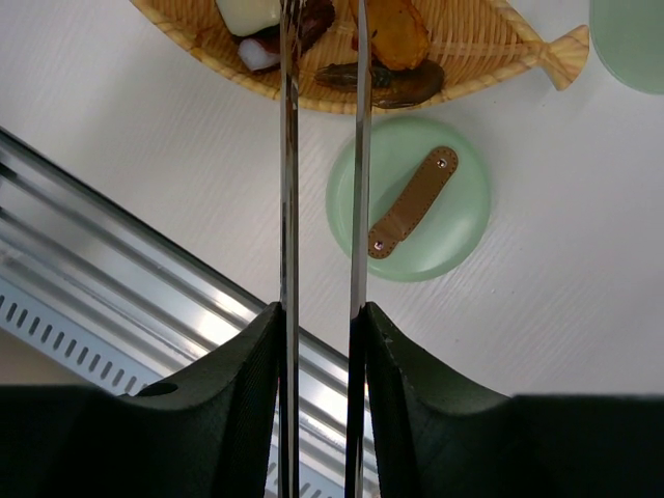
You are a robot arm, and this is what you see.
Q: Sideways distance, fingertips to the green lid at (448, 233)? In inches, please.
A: Right: 3.1 inches.
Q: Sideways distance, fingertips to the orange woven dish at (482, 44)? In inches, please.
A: Right: 3.5 inches.
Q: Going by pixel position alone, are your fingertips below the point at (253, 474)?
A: No.
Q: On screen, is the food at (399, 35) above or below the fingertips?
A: Above.
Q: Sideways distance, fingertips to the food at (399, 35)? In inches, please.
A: Right: 1.6 inches.
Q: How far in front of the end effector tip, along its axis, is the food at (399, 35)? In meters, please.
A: 0.154 meters.
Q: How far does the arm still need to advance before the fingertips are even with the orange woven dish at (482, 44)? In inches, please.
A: 6.2 inches.
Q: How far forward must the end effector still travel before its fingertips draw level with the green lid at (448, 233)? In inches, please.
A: 3.8 inches.
